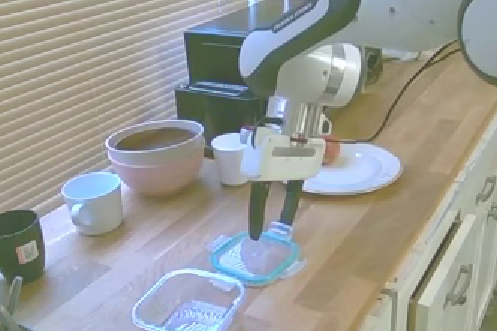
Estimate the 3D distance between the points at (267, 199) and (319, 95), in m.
0.194
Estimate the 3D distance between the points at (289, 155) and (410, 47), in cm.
32.4
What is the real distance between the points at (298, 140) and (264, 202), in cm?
11.2
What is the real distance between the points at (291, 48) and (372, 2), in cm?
12.5
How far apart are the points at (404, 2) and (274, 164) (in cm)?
36.1
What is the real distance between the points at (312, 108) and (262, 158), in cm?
11.5
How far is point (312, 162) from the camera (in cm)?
99.7
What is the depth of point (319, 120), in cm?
93.5
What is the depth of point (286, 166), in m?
0.932
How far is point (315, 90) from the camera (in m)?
0.811
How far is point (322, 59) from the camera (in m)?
0.797
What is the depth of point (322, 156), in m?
1.016
